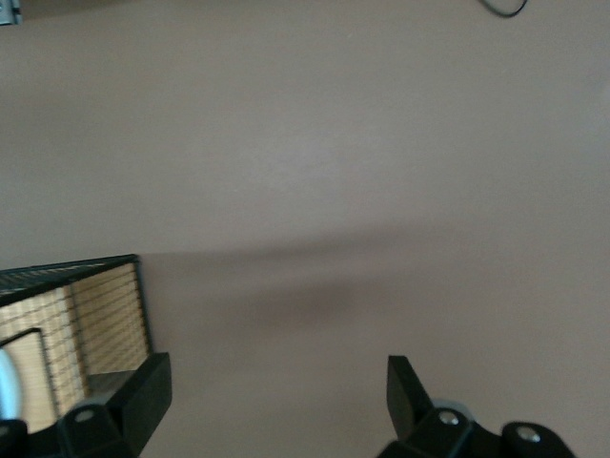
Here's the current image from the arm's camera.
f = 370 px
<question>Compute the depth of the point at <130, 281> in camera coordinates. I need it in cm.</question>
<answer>50.1</answer>
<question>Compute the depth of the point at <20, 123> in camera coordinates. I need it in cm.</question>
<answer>49.8</answer>
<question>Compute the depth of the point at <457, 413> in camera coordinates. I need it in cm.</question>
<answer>10.6</answer>
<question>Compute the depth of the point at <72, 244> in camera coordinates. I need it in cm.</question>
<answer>51.2</answer>
